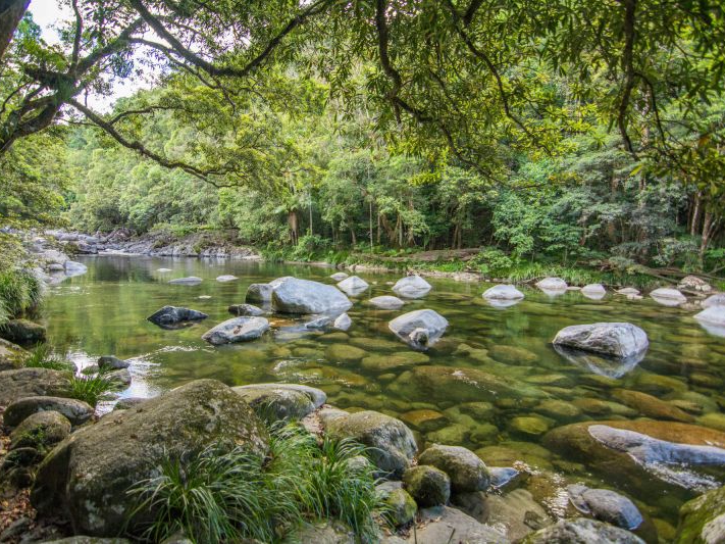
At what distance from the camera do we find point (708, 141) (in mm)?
2174

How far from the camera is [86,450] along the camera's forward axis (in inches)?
106

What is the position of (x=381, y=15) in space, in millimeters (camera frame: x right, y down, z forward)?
(133, -1795, 2826)

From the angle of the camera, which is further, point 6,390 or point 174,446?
point 6,390

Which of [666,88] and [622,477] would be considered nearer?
[666,88]

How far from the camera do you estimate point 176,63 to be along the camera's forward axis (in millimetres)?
6698

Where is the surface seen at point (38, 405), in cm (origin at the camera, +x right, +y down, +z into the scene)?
(-342, 141, 410)

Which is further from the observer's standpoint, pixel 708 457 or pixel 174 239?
pixel 174 239

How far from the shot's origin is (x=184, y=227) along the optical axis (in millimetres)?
40922

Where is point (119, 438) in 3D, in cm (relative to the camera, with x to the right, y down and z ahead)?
(-170, 116, 275)

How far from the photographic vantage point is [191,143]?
8.76 m

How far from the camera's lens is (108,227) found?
4920cm

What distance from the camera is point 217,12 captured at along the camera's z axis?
573 cm

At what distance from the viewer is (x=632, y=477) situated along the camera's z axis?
4.23m

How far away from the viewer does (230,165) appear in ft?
27.9

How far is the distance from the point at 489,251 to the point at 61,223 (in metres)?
21.7

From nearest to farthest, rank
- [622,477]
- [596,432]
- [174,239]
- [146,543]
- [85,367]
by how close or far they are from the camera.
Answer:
[146,543]
[622,477]
[596,432]
[85,367]
[174,239]

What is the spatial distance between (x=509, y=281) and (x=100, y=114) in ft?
65.5

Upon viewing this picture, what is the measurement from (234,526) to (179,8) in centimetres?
628

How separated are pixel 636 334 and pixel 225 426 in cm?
917

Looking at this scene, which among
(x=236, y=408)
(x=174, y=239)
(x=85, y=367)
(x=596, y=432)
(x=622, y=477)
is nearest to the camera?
(x=236, y=408)

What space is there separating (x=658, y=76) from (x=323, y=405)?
16.4 ft

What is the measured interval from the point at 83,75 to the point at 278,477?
6.98 m
